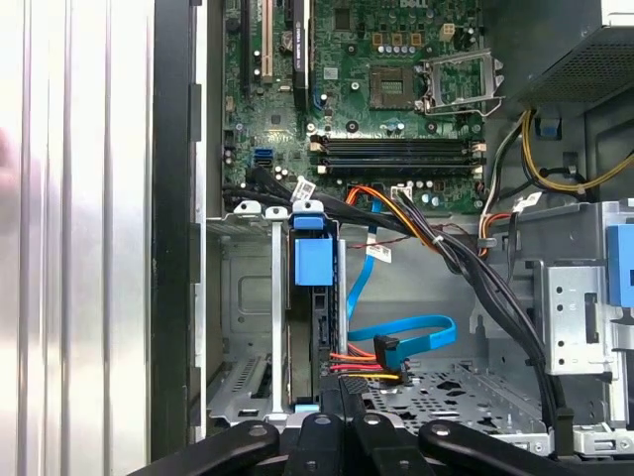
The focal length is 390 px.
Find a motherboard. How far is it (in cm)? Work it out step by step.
Position in the image: (335, 98)
Edge pixels: (223, 105), (483, 108)
Size in pixels = √((483 - 223)² + (108 - 105)²) = 260 px
True size ≈ 23.8 cm
Depth = focal length · true size / size in pixels = 390 · 23.8 / 260 = 35.7 cm
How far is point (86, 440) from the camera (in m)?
0.367
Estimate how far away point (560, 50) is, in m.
0.270
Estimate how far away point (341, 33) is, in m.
0.373
